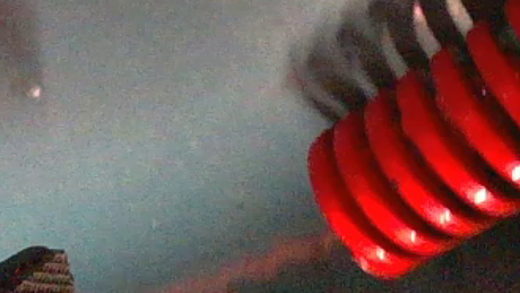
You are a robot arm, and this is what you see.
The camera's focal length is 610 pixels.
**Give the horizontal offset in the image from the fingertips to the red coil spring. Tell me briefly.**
Close to 16 millimeters right.

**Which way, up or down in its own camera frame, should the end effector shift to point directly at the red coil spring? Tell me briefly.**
Up.

